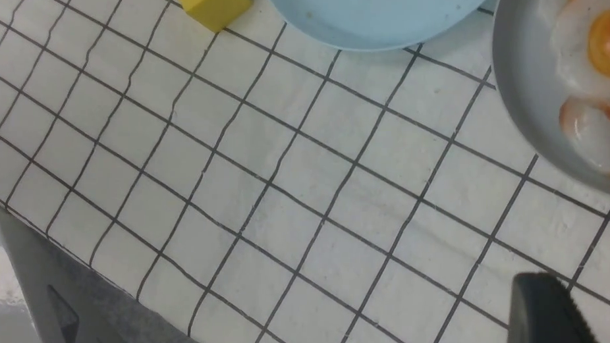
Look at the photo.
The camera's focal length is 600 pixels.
Which one is farther, camera-wise: the surface at x=99, y=161 or the surface at x=340, y=193? Reply in plain English.
Comparing the surface at x=99, y=161 with the surface at x=340, y=193, the object at greater depth is the surface at x=99, y=161.
Give me the depth of the surface at x=357, y=170. Round it. Reply in plain English.
The estimated depth of the surface at x=357, y=170 from the camera is 38 cm.
Depth estimate for the surface at x=587, y=197, please. Round it. Reply in plain English.
The surface at x=587, y=197 is at a depth of 32 cm.
How much distance separates the camera from the surface at x=81, y=281? Round it. Reply in plain English.
The range from the camera to the surface at x=81, y=281 is 54 cm.
Distance from camera: which is greater, the surface at x=368, y=216 or the surface at x=85, y=247? Reply in plain English.
Between the surface at x=368, y=216 and the surface at x=85, y=247, the object deeper in the scene is the surface at x=85, y=247.
